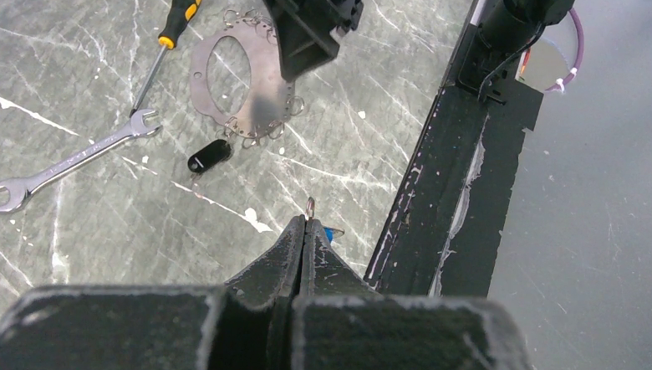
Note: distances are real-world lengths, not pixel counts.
Measured point to point, the spot at pixel (109, 254) and the spot at pixel (639, 165) are 24.2 inches apart.
The real-world distance between the spot at pixel (182, 185) and the spot at pixel (295, 38) is approximately 7.2 inches.
The z-distance from the camera to the spot at pixel (295, 38) is 13.1 inches.
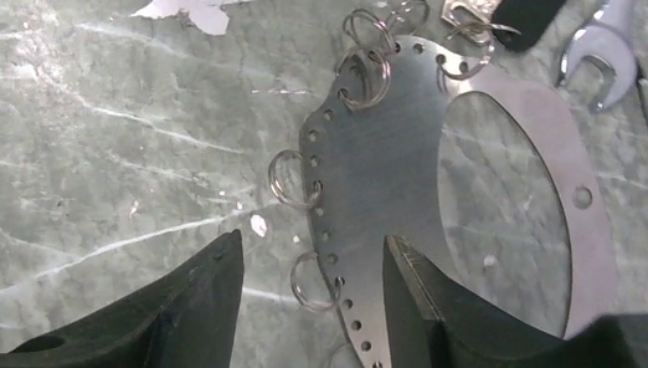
Measured point to point, the spot at pixel (176, 39) and the spot at pixel (247, 35) are 1.0 inches apart.
The real-world distance between the spot at pixel (143, 271) and the spot at pixel (278, 60) is approximately 3.7 inches.
The z-distance from the camera to the spot at pixel (375, 157) is 8.3 inches.
